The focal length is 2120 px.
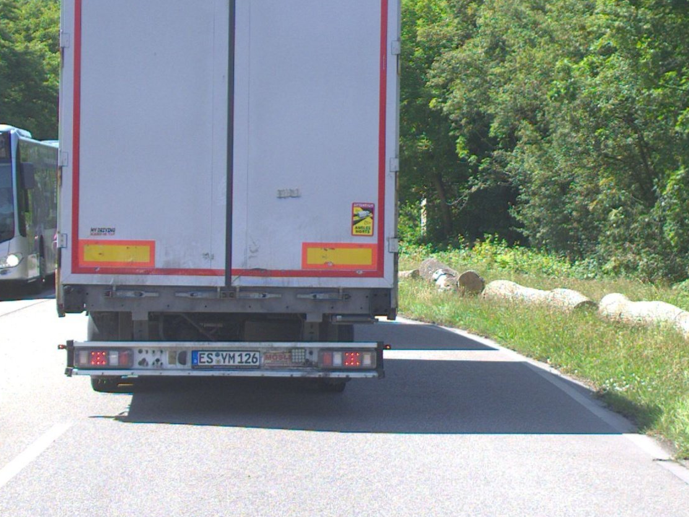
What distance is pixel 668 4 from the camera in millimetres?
39573

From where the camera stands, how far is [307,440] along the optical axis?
15.0 meters

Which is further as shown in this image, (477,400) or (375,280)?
(477,400)

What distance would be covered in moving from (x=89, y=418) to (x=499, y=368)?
6.90 metres

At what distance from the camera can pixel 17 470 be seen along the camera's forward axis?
12.8 meters

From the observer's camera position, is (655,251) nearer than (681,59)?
No

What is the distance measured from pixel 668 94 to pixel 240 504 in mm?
29828

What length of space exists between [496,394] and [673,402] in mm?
2386

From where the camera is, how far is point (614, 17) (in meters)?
38.1

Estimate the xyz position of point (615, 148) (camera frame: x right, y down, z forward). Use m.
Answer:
(5.68, -2.28, 44.39)

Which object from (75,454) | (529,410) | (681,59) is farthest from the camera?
(681,59)

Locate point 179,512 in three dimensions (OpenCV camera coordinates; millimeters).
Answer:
(-866, 1322, 11114)

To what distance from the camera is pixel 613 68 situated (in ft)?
137

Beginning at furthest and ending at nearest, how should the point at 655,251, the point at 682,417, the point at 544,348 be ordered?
1. the point at 655,251
2. the point at 544,348
3. the point at 682,417

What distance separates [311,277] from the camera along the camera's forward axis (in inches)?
607

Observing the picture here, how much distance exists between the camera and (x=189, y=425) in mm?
15653

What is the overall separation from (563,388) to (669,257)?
24.5m

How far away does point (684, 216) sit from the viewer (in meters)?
40.4

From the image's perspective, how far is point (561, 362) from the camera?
22.6m

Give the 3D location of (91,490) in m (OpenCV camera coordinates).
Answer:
(-1.42, 1.30, 11.95)

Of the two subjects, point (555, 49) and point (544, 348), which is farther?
point (555, 49)

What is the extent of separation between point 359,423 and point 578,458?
2496 mm

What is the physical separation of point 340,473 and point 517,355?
11.0m
